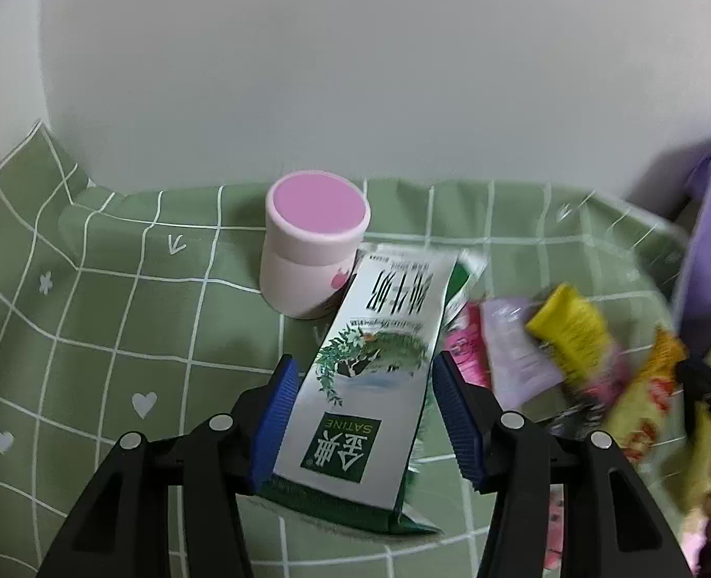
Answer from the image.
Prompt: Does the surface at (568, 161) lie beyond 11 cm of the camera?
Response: Yep

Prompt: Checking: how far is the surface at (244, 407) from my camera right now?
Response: 8.6 cm

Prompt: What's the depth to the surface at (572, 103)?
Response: 15.9 cm

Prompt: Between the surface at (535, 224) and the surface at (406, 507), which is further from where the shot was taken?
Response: The surface at (535, 224)

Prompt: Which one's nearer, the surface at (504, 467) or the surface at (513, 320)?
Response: The surface at (504, 467)

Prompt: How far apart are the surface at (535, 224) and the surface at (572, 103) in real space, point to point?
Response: 10.2 cm

